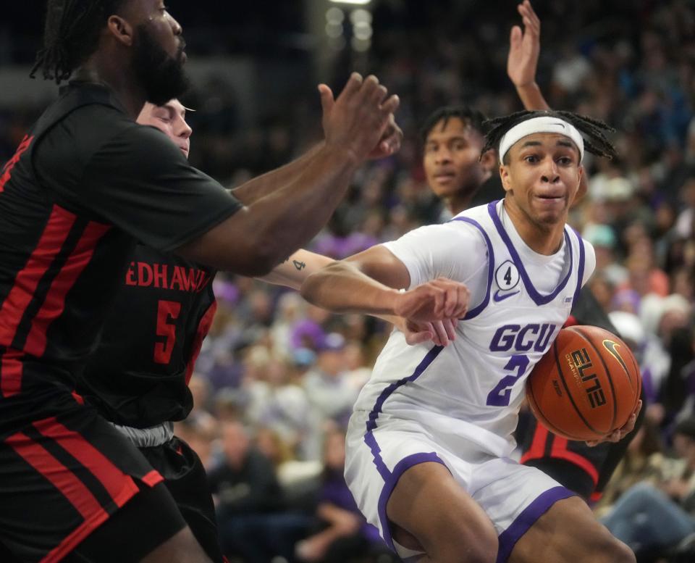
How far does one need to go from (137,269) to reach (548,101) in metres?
9.62

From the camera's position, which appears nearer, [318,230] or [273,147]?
[318,230]

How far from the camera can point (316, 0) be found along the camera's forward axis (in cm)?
1945

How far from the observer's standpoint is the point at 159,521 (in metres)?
2.96

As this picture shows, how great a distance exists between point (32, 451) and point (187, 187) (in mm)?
824

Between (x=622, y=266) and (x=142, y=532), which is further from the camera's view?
(x=622, y=266)

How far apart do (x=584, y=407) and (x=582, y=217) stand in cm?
679

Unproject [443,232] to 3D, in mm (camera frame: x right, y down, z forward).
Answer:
(364, -187, 4152)

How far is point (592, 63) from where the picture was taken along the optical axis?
538 inches

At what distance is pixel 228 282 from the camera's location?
1526cm

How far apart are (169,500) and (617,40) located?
12.3 meters

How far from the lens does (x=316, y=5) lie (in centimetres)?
1950

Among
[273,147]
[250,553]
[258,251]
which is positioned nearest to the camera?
[258,251]

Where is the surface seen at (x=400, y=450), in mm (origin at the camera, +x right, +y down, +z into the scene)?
(200, 634, 4109)

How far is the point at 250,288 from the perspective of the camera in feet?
47.3

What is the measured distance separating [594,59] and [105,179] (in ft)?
38.6

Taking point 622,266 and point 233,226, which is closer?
point 233,226

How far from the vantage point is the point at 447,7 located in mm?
18547

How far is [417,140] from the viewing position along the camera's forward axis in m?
15.2

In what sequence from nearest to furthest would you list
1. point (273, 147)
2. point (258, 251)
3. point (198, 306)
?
point (258, 251) → point (198, 306) → point (273, 147)

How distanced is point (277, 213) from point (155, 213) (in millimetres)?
310

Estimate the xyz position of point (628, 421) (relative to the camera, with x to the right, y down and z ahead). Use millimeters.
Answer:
(1135, 565, 4426)

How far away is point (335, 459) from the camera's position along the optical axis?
27.6ft
